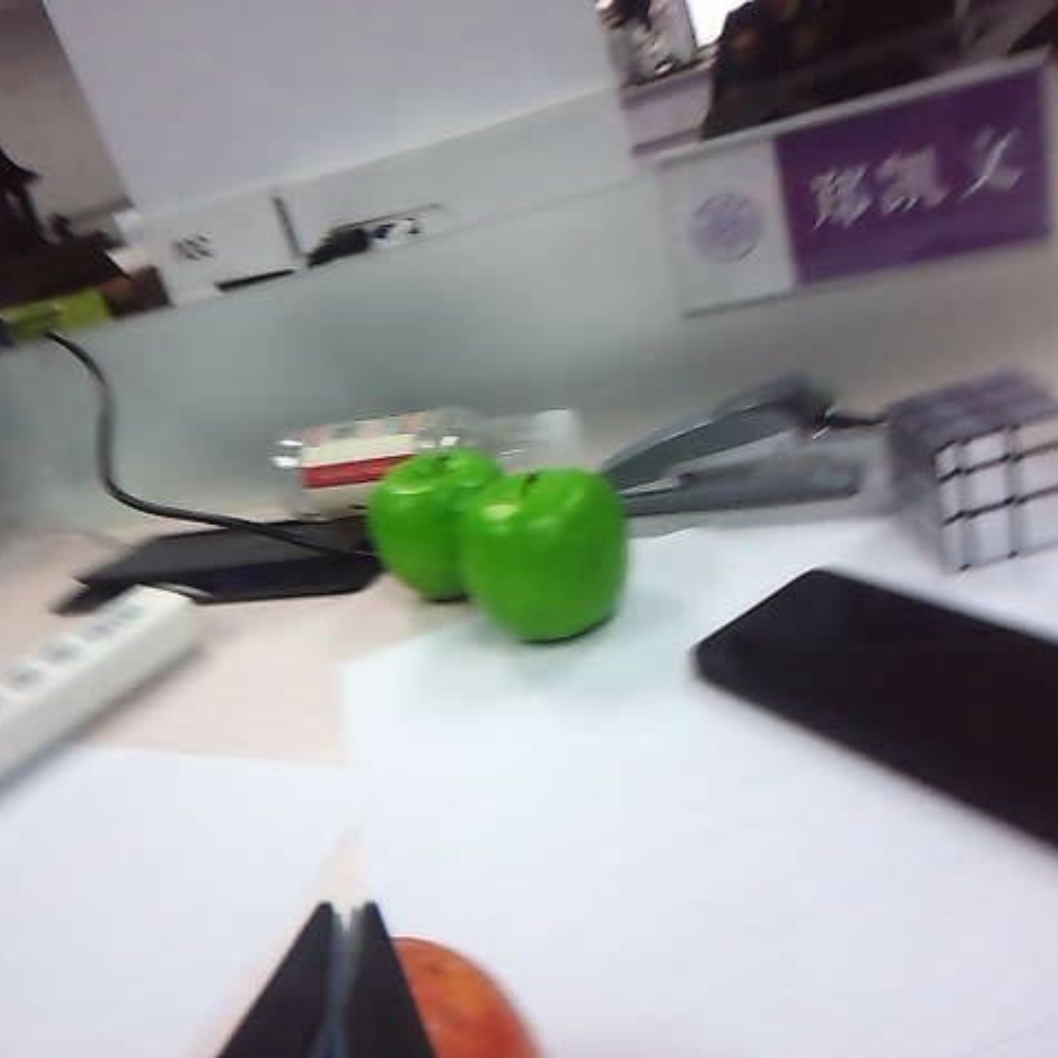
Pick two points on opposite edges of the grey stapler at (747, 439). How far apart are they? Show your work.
Actual size ≈ 6.0 cm
Endpoints: (747, 393), (747, 510)
Size in the image = 510 − 393 = 117 px
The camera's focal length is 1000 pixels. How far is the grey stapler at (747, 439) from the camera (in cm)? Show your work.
Distance = focal length × actual size / size in the image = 1000 × 6.0 / 117 = 51.3 cm
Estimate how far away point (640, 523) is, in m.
0.544
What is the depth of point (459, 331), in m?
0.646
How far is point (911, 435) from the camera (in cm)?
42.2
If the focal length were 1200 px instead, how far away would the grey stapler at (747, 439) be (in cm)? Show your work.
Distance = focal length × actual size / size in the image = 1200 × 6.0 / 117 = 61.5 cm
